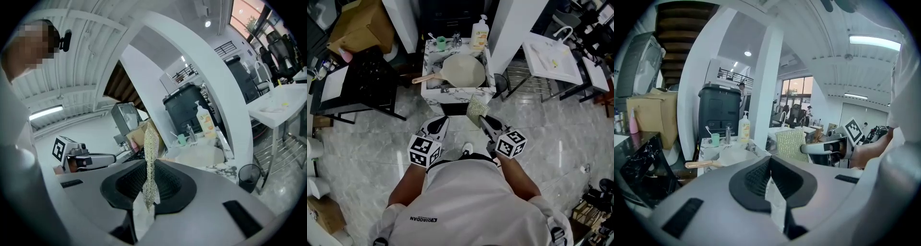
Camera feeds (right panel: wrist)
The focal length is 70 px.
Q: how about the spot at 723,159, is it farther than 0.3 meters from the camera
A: yep
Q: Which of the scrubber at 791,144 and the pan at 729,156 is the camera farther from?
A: The pan, I'd say.
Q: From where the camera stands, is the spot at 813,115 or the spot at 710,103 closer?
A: That's the spot at 710,103.
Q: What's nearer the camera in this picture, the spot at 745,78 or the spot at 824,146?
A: Pretty sure it's the spot at 824,146.
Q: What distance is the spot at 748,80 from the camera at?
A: 5.602 meters or so.
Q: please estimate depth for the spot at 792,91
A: The spot at 792,91 sits about 6.095 meters away.
